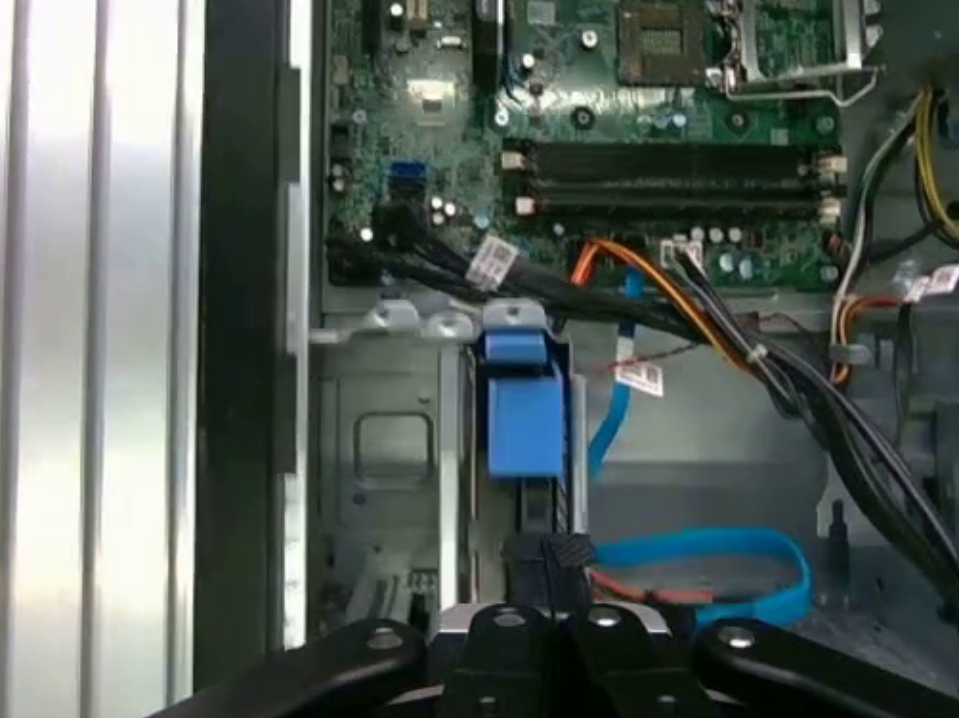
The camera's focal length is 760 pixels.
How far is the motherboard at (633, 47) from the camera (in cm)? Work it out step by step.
Physical size ≈ 24.4 cm
Opposite edges: (331, 41), (849, 52)
Size in the image = √((849 − 331)² + (52 − 41)²) = 518 px
Depth = focal length × physical size ÷ size in the image = 760 × 24.4 ÷ 518 = 35.8 cm
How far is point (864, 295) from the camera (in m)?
0.37
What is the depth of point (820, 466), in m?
0.37
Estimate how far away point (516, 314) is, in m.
0.21
